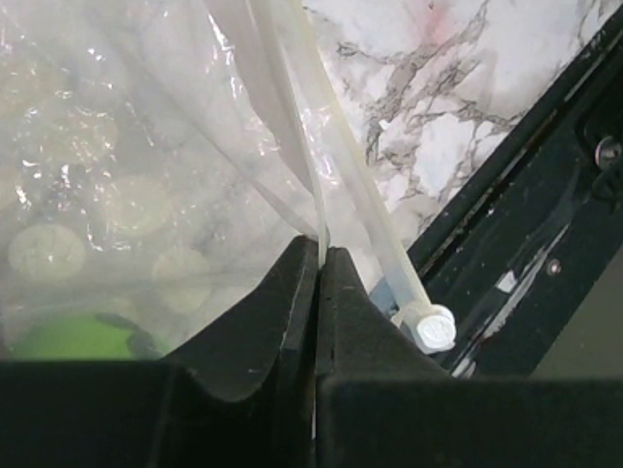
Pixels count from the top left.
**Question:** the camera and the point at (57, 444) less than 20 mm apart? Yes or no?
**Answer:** No

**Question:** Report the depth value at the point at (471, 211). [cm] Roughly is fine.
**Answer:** 43 cm

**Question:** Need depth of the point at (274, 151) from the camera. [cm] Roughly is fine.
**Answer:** 32 cm

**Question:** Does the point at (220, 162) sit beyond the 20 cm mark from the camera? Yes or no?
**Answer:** Yes

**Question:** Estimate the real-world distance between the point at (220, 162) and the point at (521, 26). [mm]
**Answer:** 245 mm

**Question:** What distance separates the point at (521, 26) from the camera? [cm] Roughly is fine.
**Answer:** 42 cm

